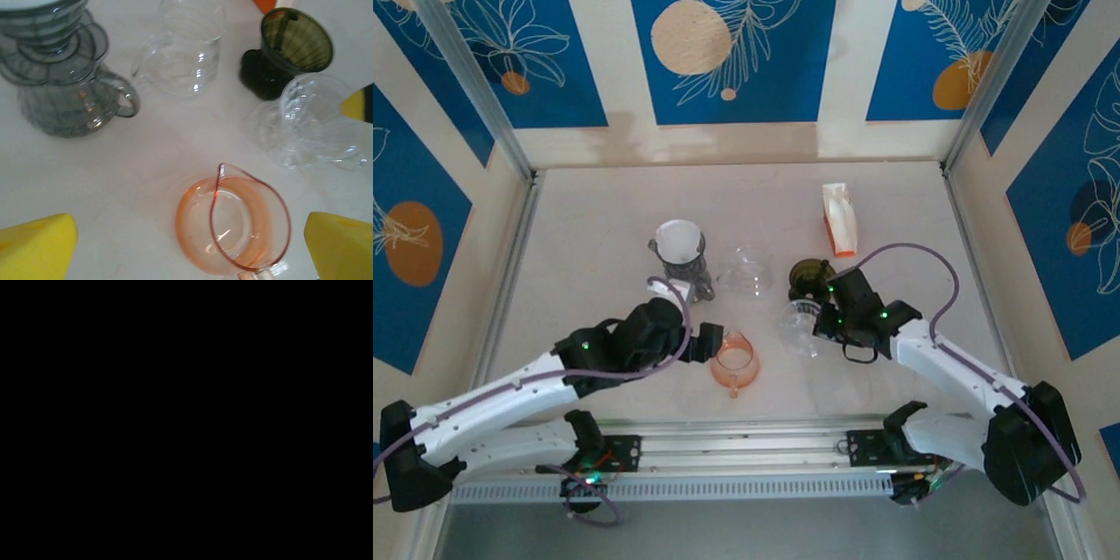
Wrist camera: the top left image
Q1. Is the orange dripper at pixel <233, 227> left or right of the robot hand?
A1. right

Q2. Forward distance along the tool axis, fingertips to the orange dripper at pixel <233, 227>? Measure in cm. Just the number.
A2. 13.0

